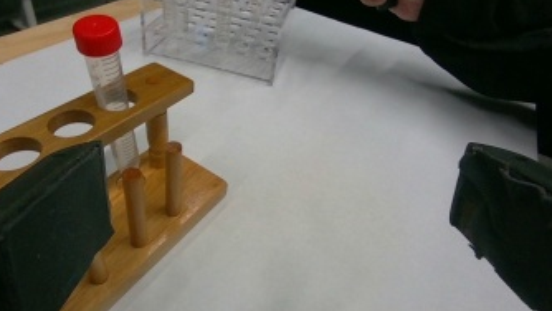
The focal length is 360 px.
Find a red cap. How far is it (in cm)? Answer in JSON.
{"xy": [96, 28], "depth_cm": 16.4}
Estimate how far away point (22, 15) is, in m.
1.609
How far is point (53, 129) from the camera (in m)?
0.184
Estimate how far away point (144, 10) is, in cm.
38.2
